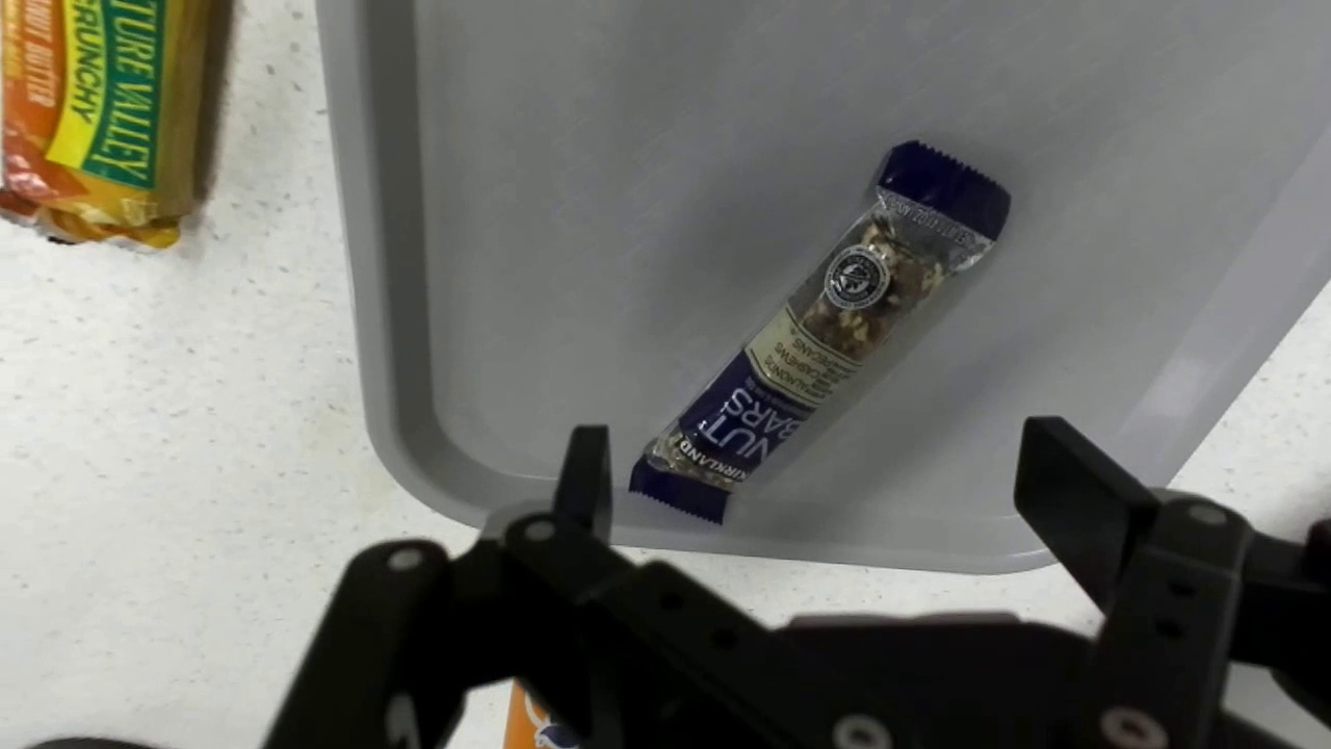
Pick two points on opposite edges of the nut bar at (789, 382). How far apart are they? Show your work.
Actual size ≈ 16.0 cm
Edges: (684, 510), (967, 167)
Size in pixels = √((967 − 684)² + (510 − 167)²) = 445 px
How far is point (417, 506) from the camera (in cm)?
32.2
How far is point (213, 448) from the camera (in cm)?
29.9
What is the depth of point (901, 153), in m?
0.224
